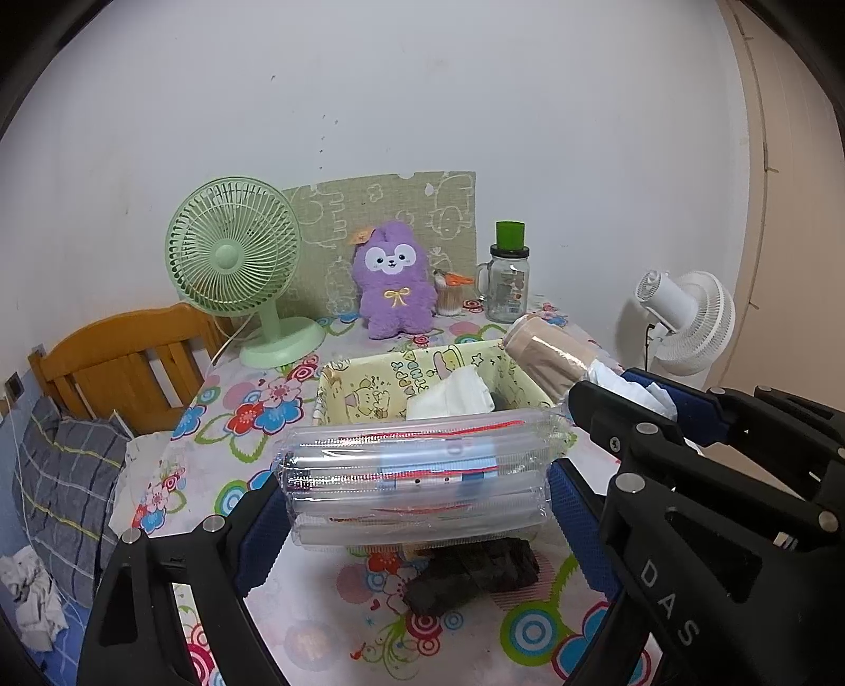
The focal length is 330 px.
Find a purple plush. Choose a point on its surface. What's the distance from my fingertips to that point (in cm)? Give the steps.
Where the fingertips would meet: pixel (425, 453), depth ≈ 13.1 cm
Purple plush: pixel (391, 265), depth ≈ 54.8 cm
Forward = object depth - fingertip depth = 54.8 - 13.1 = 41.7 cm
Right of the fingertips ≈ -6.0 cm
Down from the fingertips ≈ -21.5 cm
Straight-line distance = sqrt(forward^2 + right^2 + down^2) = sqrt(41.7^2 + (-6.0)^2 + (-21.5)^2) = 47.3 cm
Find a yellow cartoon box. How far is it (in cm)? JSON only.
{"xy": [362, 389], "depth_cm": 33.8}
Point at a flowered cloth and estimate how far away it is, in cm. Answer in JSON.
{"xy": [332, 615], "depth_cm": 19.6}
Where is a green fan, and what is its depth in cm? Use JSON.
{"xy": [233, 239], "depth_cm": 35.6}
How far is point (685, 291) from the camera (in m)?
0.624
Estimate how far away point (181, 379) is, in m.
0.653
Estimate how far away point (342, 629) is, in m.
0.186
